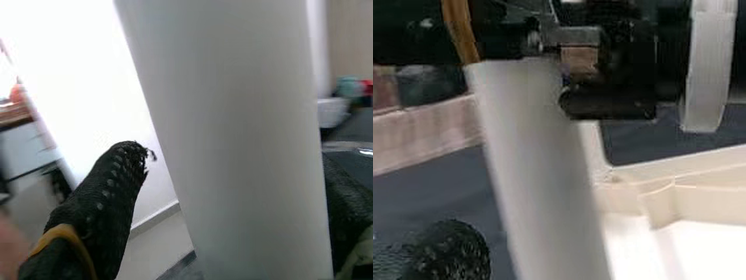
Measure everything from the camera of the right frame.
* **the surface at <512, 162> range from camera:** 181 mm
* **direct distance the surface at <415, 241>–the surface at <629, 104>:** 79 mm
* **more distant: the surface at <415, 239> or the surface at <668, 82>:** the surface at <668, 82>
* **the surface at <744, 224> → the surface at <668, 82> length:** 292 mm
